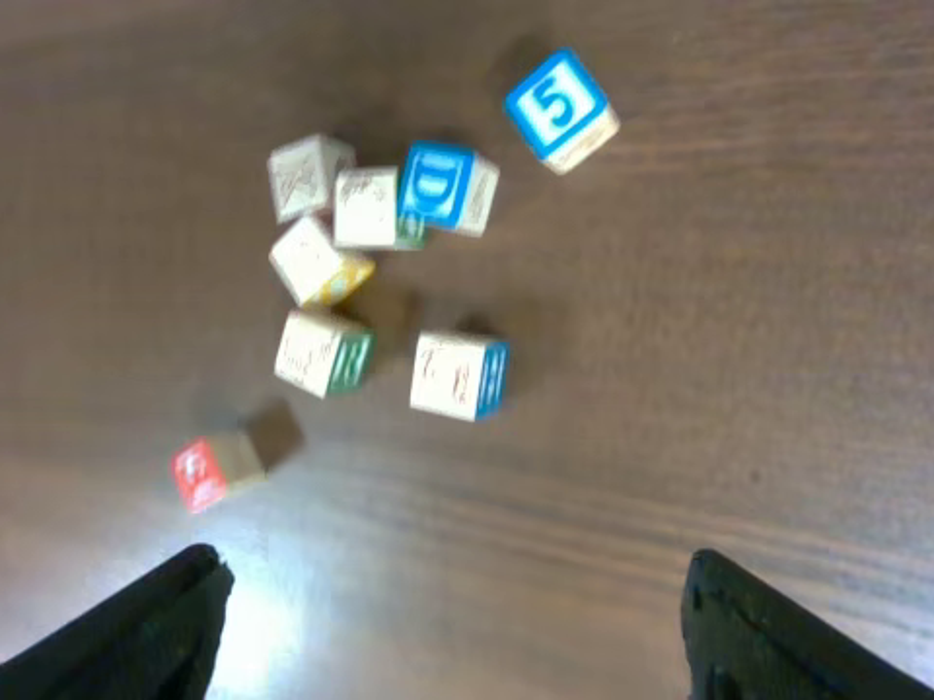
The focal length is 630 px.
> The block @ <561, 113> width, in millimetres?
33 mm
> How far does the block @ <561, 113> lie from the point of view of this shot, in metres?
0.239 m
